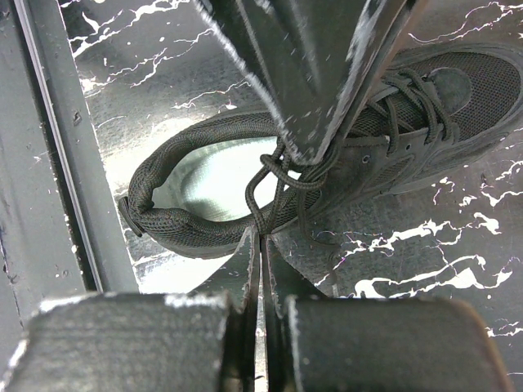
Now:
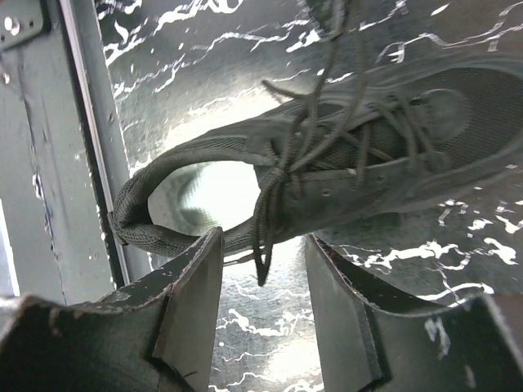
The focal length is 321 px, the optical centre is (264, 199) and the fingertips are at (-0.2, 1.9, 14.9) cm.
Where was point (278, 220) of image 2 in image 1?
[317, 192]
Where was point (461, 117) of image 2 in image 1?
[466, 92]
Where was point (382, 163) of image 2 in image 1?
[409, 132]
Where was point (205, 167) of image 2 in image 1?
[216, 152]
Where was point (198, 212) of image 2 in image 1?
[205, 204]
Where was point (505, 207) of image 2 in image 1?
[486, 183]
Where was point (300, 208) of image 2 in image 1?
[340, 178]
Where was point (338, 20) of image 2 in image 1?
out of view
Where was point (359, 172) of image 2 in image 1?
[394, 139]
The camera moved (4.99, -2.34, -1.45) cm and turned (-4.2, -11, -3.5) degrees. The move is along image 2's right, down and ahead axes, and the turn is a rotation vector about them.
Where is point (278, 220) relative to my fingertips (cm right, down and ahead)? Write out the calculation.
Same point in image 1: (317, 192)
Lens distortion: small
With the camera's turn undone = (317, 192) rotated by (4.2, 11, 3.5) degrees = (385, 173)
Disparity in x = 385 - 278 = 107 px
Pixels from centre = 385 - 264 = 121 px
Depth = (focal length · move right - pixels from centre · move ahead) / disparity = (321 · 4.99 - 121 · (-1.45)) / 107 = (1601.79 - (-175.45)) / 107 = 1777.24 / 107 = 16.6 cm
Right of the camera = (x - centre x) · depth / focal length = (278 - 264) · 16.6 / 321 = 0.7 cm
Down from the camera = (y - centre y) · depth / focal length = (220 - 199) · 16.6 / 321 = 1.1 cm
From the fingertips = (right, down, depth) - fingertips = (0.7, 1.1, 16.6) - (-0.2, 1.9, 14.9) = (0.9, -0.8, 1.7) cm
Between the fingers? no
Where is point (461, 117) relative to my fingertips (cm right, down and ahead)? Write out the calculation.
Same point in image 1: (466, 92)
Lens distortion: small
With the camera's turn undone = (466, 92) rotated by (4.2, 11, 3.5) degrees = (582, 62)
Disparity in x = 582 - 461 = 121 px
Pixels from centre = 582 - 264 = 318 px
Depth = (focal length · move right - pixels from centre · move ahead) / disparity = (321 · 4.99 - 318 · (-1.45)) / 121 = (1601.79 - (-461.1)) / 121 = 2062.89 / 121 = 17.0 cm
Right of the camera = (x - centre x) · depth / focal length = (461 - 264) · 17.0 / 321 = 10.4 cm
Down from the camera = (y - centre y) · depth / focal length = (117 - 199) · 17.0 / 321 = -4.3 cm
From the fingertips = (right, down, depth) - fingertips = (10.4, -4.3, 17.0) - (-0.2, 1.9, 14.9) = (10.6, -6.2, 2.1) cm
Between the fingers? no
